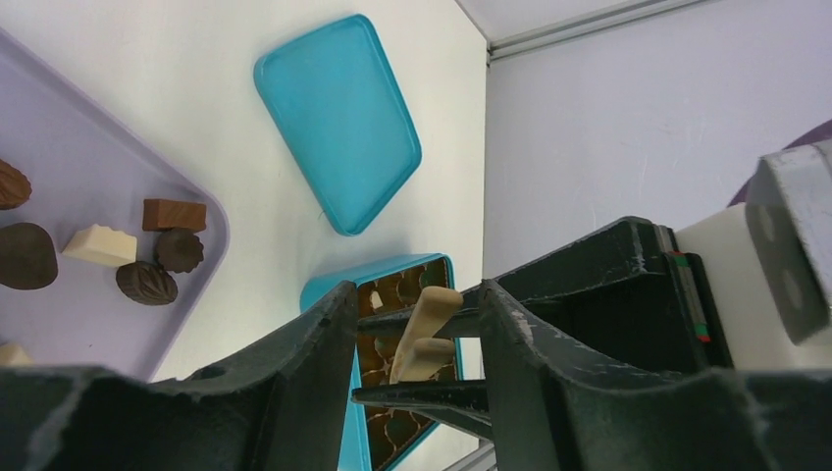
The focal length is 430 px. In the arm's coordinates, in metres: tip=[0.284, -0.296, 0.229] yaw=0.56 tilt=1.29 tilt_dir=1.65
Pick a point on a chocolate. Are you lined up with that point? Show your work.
Chocolate: pixel (145, 282)
Spot straight below the gripper: (417, 289)
Gap right in the picture ≈ 0.004 m
Gap up in the picture ≈ 0.007 m
Picture right, in the arm's axes = (cos(yaw), sin(yaw)) = (cos(0.56), sin(0.56)) = (0.847, 0.531)
Picture up, in the arm's axes = (-sin(yaw), cos(yaw)) = (-0.531, 0.847)
Move = gap right * picture right + gap up * picture up = 0.004 * (0.847, 0.531) + 0.007 * (-0.531, 0.847) = (0.000, 0.008) m
Target = tip + move = (0.284, -0.296) + (0.000, 0.008) = (0.284, -0.288) m
Length of the move = sqrt(0.000^2 + 0.008^2) = 0.008 m
Lined up (within 0.02 m)? 0.008 < 0.02, so yes
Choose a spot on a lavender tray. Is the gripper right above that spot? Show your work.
Lavender tray: pixel (90, 167)
Spot straight below the gripper: (417, 289)
Gap right in the picture ≈ -0.026 m
Gap up in the picture ≈ 0.074 m
Picture right, in the arm's axes = (cos(yaw), sin(yaw)) = (cos(0.56), sin(0.56)) = (0.847, 0.531)
Picture up, in the arm's axes = (-sin(yaw), cos(yaw)) = (-0.531, 0.847)
Move = gap right * picture right + gap up * picture up = -0.026 * (0.847, 0.531) + 0.074 * (-0.531, 0.847) = (-0.061, 0.049) m
Target = tip + move = (0.284, -0.296) + (-0.061, 0.049) = (0.223, -0.247) m
Length of the move = sqrt((-0.061)^2 + 0.049^2) = 0.078 m
Lined up (within 0.02 m)? 0.078 >= 0.02, so no
